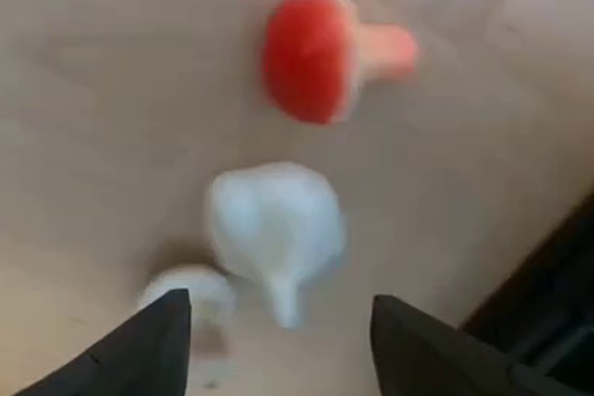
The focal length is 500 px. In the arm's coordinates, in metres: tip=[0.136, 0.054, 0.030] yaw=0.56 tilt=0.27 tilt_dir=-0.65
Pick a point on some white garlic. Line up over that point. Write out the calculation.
White garlic: at (274, 232)
Going straight down, the gripper lands at: (280, 275)
Gap right in the picture ≈ -0.001 m
Gap up in the picture ≈ 0.009 m
Picture right, in the arm's axes = (cos(yaw), sin(yaw)) = (cos(0.56), sin(0.56)) = (0.847, 0.531)
Picture up, in the arm's axes = (-sin(yaw), cos(yaw)) = (-0.531, 0.847)
Move = gap right × picture right + gap up × picture up = -0.001 × (0.847, 0.531) + 0.009 × (-0.531, 0.847) = (-0.006, 0.007) m
Goal = tip + move = (0.136, 0.054) + (-0.006, 0.007) = (0.130, 0.061) m
Length of the move = √((-0.006)² + 0.007²) = 0.009 m
Lined up already (within 0.02 m)? 0.009 < 0.02, so yes
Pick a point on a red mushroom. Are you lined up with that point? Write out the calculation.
Red mushroom: at (322, 54)
Going straight down, the gripper lands at: (280, 275)
Gap right in the picture ≈ 0.007 m
Gap up in the picture ≈ 0.050 m
Picture right, in the arm's axes = (cos(yaw), sin(yaw)) = (cos(0.56), sin(0.56)) = (0.847, 0.531)
Picture up, in the arm's axes = (-sin(yaw), cos(yaw)) = (-0.531, 0.847)
Move = gap right × picture right + gap up × picture up = 0.007 × (0.847, 0.531) + 0.050 × (-0.531, 0.847) = (-0.021, 0.046) m
Goal = tip + move = (0.136, 0.054) + (-0.021, 0.046) = (0.115, 0.100) m
Length of the move = √((-0.021)² + 0.046²) = 0.051 m
Lined up (within 0.02 m)? 0.051 ≥ 0.02, so no
